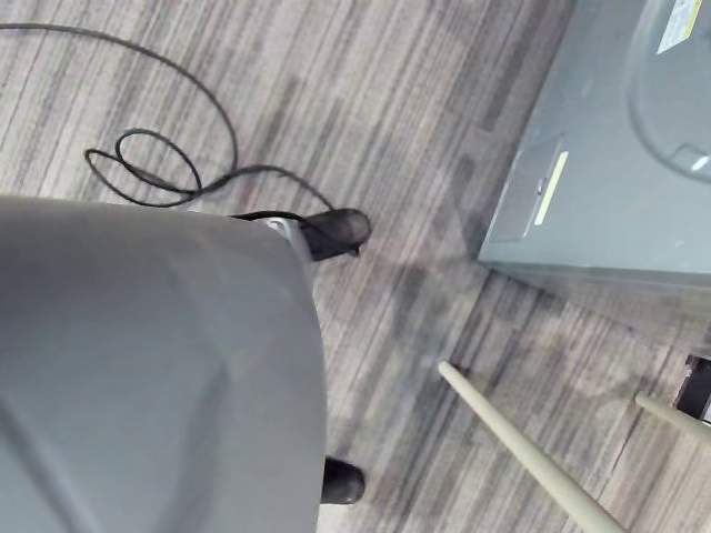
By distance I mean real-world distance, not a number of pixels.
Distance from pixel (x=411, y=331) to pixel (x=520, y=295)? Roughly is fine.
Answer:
8 in
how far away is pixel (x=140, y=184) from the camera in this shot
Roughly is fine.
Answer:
23 in
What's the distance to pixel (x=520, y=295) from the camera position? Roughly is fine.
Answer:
25 in
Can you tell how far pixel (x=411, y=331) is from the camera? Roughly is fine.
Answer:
24 in
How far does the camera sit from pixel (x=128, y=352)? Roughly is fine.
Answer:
3 in
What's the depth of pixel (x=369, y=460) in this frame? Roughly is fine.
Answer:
24 in
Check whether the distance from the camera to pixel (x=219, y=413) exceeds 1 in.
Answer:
yes
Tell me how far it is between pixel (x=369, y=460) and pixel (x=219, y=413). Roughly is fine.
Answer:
24 in
